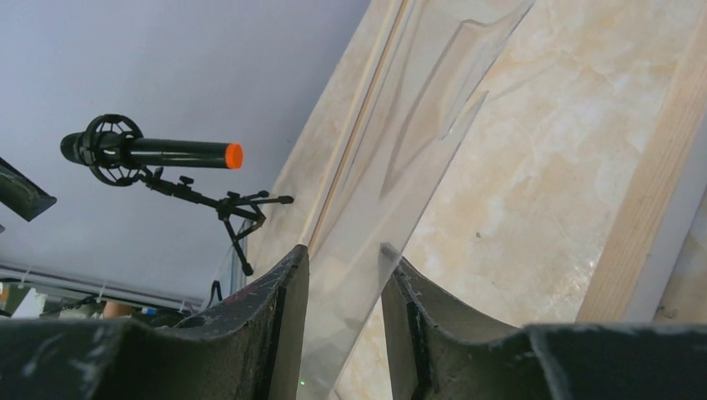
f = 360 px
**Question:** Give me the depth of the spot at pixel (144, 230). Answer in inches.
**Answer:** 29.6 in

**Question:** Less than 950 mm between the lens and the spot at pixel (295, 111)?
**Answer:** Yep

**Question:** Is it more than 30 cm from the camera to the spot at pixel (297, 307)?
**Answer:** Nope

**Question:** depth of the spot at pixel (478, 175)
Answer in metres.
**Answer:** 0.239 m

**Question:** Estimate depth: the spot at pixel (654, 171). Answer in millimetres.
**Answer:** 134 mm

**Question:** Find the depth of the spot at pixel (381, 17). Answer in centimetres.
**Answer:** 49.3 cm

